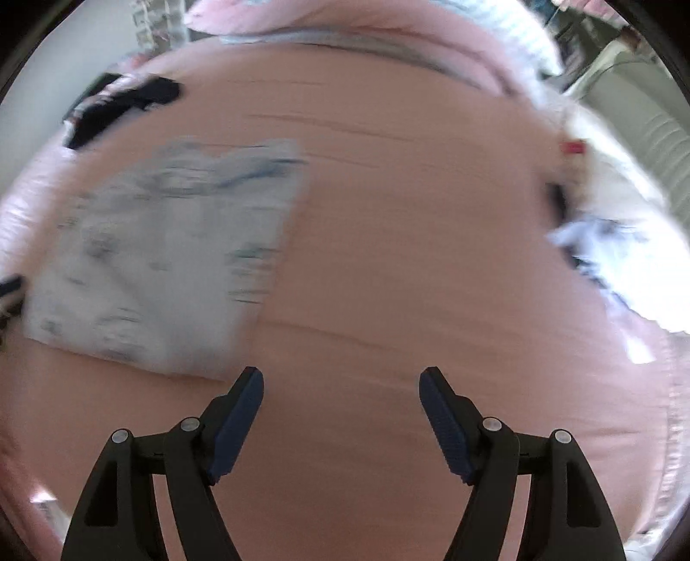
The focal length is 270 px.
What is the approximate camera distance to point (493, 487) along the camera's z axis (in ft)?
0.153

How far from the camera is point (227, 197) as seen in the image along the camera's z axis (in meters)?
0.221

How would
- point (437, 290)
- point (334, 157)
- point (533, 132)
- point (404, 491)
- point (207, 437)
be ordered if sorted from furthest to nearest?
point (533, 132), point (334, 157), point (437, 290), point (404, 491), point (207, 437)

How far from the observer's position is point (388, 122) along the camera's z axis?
12.27 inches

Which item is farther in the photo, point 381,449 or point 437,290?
point 437,290

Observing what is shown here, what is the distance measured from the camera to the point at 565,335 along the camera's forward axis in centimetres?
19.7

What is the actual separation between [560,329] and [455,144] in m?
0.274

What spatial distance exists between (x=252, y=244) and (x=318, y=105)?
0.269m

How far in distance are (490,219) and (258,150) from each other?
0.873 ft

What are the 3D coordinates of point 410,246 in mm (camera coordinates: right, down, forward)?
(57, -45, 221)

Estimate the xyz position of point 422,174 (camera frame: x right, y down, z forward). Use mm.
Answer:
(87, -138, 265)

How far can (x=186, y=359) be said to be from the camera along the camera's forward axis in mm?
165

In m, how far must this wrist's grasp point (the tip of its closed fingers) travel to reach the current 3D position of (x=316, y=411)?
0.053

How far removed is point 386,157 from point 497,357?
23.8 centimetres

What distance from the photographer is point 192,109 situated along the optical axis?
311 mm

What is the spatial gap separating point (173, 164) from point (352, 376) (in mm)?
307

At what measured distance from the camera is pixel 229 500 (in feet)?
0.426

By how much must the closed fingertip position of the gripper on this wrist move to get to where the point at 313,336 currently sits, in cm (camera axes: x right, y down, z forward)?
(-2.2, -1.1, 5.4)

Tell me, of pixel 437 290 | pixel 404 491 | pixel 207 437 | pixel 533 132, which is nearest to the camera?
pixel 207 437

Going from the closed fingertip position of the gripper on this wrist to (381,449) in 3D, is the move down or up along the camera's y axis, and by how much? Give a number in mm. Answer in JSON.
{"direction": "down", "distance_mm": 61}

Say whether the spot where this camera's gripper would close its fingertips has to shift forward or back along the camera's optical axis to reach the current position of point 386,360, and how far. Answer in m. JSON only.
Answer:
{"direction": "forward", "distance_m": 0.050}

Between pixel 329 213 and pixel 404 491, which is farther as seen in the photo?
pixel 329 213

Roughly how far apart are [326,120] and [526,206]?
286 millimetres

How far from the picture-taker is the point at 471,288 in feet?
0.687

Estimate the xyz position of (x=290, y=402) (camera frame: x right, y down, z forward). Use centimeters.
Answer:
(-3.5, 6.7, 16.3)

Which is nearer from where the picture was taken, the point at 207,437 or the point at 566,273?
the point at 207,437

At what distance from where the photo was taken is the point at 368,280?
0.670 feet
